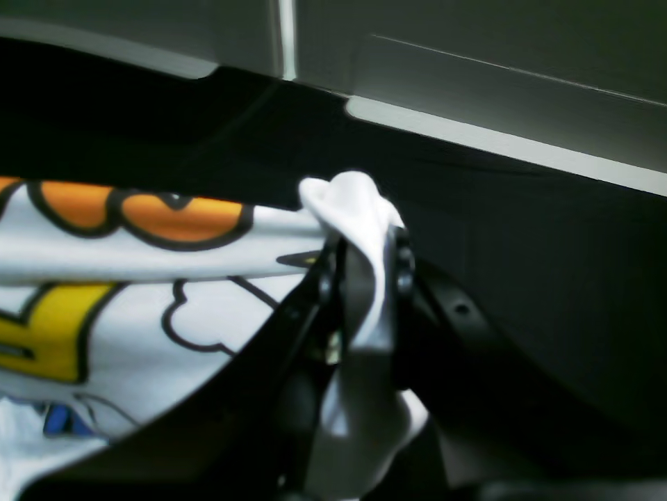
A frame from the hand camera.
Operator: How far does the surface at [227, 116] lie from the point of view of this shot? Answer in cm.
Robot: 56.2 centimeters
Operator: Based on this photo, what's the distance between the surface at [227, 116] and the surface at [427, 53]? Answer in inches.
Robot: 11.9 inches
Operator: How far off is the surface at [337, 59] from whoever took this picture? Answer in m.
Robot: 0.589 meters
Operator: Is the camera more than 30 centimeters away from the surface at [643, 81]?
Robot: yes
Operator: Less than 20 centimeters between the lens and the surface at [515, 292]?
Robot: no
